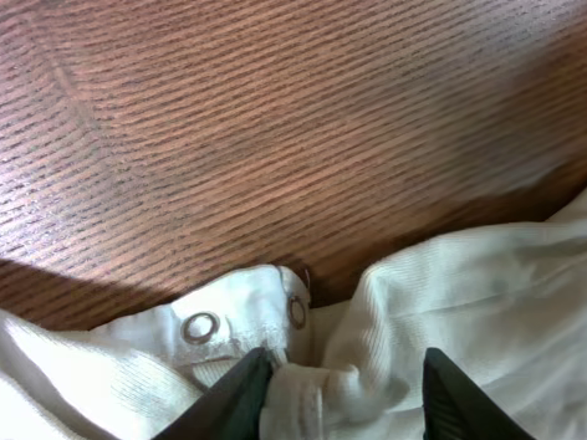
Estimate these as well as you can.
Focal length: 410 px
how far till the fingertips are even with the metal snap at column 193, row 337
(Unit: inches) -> 0.7
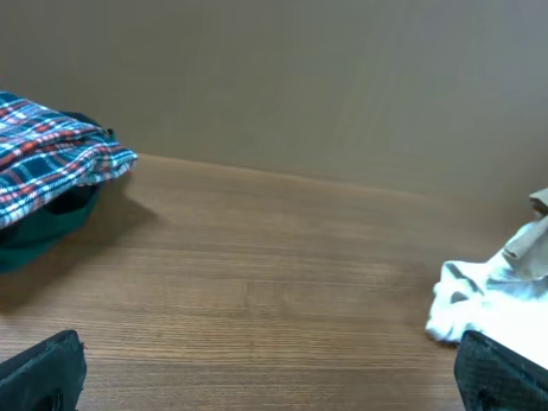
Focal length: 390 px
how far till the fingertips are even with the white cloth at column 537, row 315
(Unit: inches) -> 9.5
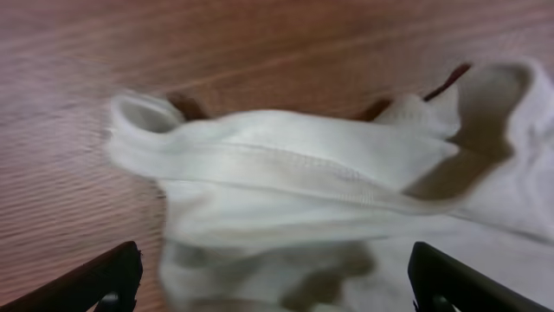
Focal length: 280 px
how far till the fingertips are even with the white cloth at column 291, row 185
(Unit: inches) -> 0.8
